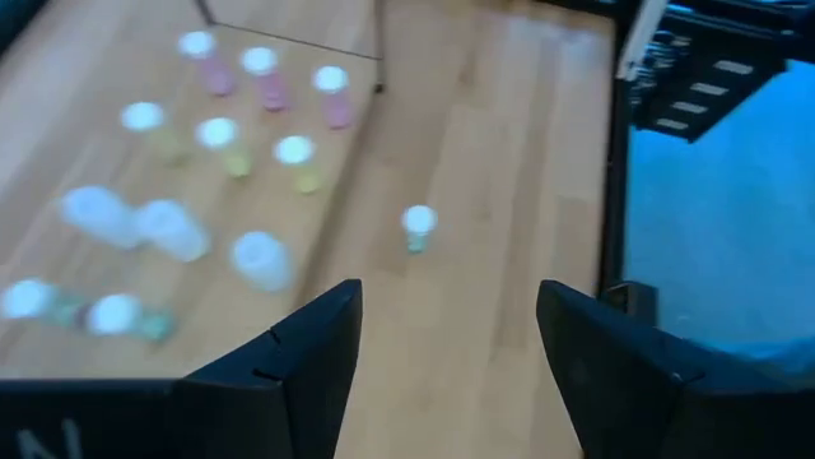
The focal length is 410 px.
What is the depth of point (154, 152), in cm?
39.7
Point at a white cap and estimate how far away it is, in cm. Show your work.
Pixel: (329, 77)
Endpoints: (313, 79), (347, 79)
Size in the image = 347 - 313 = 34 px
Physical size ≈ 2.9 cm
Distance from the camera = focal length * physical size / size in the image = 410 * 2.9 / 34 = 35.0 cm
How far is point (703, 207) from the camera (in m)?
1.402
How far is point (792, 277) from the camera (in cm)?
130.9
